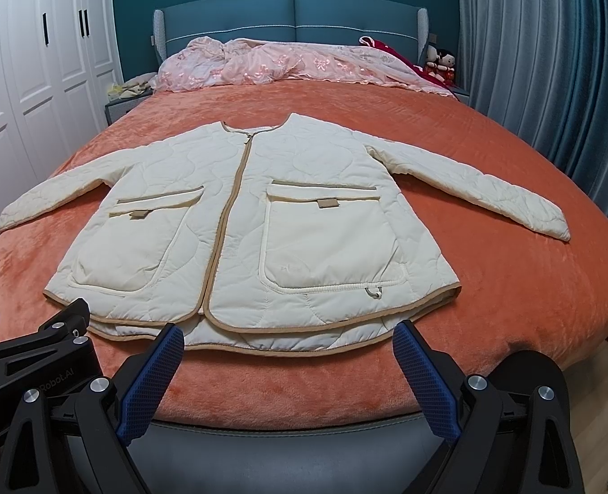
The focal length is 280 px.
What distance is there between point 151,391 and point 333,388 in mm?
179

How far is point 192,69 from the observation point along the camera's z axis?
1234 millimetres

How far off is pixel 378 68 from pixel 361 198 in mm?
1388

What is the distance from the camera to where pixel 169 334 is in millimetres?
100

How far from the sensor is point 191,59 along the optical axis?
1.23 meters

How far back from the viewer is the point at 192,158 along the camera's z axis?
1.643 ft

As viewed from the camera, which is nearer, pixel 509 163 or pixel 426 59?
pixel 509 163

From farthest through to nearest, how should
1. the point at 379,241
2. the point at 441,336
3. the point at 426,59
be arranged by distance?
the point at 426,59
the point at 379,241
the point at 441,336

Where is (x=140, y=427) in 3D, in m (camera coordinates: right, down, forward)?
(-0.051, 0.057, 0.062)

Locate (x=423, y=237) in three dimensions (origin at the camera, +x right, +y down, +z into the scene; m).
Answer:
(0.147, -0.012, 0.318)

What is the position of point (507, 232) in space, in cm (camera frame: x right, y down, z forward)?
(33.6, -2.5, 36.8)

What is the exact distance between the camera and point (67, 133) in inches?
44.28

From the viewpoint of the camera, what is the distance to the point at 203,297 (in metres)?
0.25

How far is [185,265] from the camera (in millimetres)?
283

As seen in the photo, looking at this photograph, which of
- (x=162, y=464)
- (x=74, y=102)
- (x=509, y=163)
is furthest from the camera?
(x=74, y=102)

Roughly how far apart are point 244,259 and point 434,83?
171.0 cm

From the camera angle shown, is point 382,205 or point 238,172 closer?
point 382,205

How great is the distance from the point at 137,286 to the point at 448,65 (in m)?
2.54

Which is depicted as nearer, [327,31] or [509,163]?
[509,163]

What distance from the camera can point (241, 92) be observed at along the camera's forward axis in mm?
1089

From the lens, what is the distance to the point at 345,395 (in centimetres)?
21.5

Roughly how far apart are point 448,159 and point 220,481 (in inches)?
25.86

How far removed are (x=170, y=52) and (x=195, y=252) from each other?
1931 millimetres
